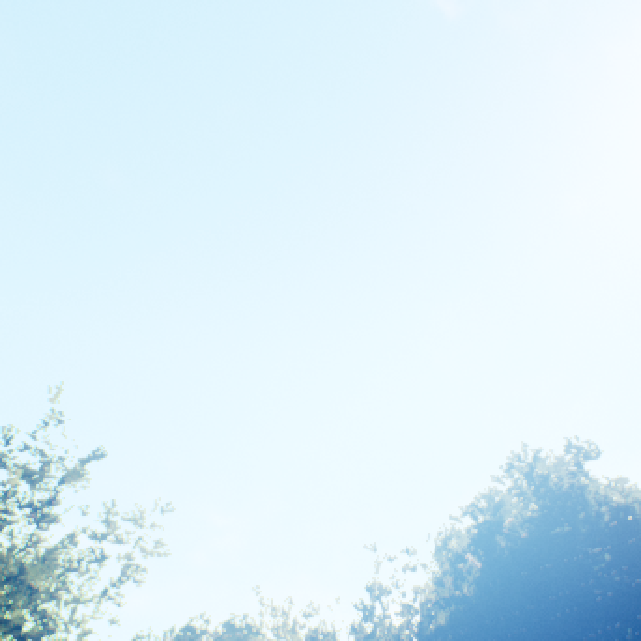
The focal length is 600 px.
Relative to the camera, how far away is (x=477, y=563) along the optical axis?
203 feet

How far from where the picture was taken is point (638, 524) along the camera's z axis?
47.6m

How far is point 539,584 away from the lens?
41941 mm

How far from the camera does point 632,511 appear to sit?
50.9m

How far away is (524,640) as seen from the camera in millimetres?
42568
